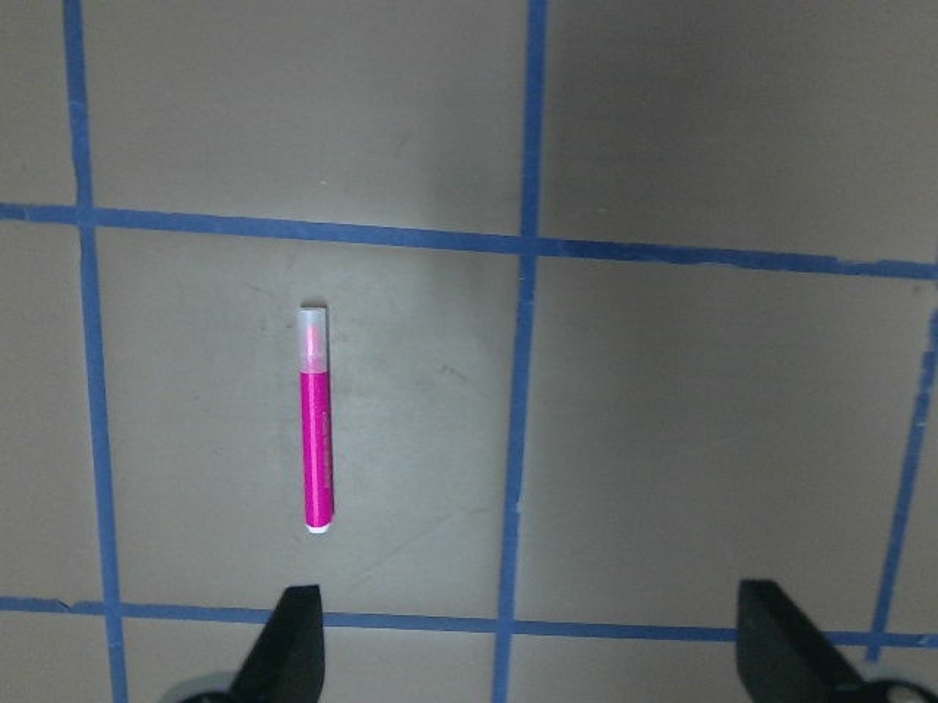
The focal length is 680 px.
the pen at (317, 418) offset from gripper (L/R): Left 0.10 meters.
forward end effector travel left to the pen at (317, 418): 0.23 meters.
